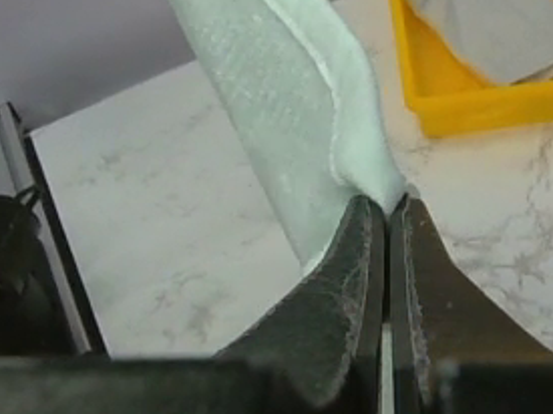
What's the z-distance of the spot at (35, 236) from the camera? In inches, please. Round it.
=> I'd say 26 in.
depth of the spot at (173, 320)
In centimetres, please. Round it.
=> It's 70 cm away.
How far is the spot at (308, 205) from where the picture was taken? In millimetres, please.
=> It's roughly 166 mm from the lens.
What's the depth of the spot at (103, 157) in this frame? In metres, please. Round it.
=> 0.85 m from the camera.
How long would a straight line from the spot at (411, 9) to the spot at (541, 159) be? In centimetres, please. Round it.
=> I get 25 cm.
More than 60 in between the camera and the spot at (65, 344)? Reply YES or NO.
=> NO.
